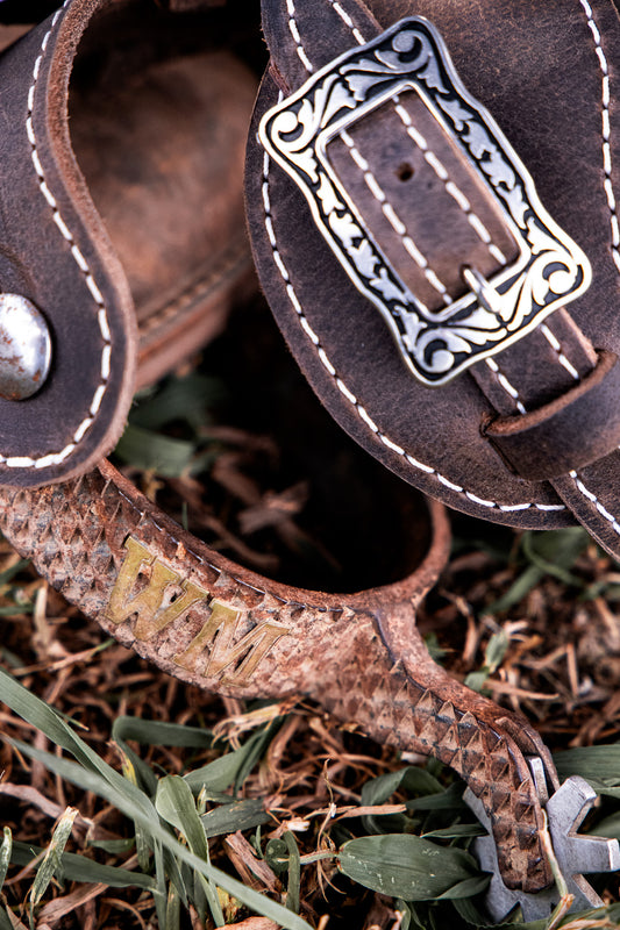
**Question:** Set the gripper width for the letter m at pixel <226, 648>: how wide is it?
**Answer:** Approx. 1.5 cm

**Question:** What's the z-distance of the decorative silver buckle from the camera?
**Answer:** Approx. 16.3 cm

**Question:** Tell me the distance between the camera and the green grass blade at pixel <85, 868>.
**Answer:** Approx. 18.1 cm

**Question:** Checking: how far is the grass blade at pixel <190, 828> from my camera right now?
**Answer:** Approx. 17.4 cm

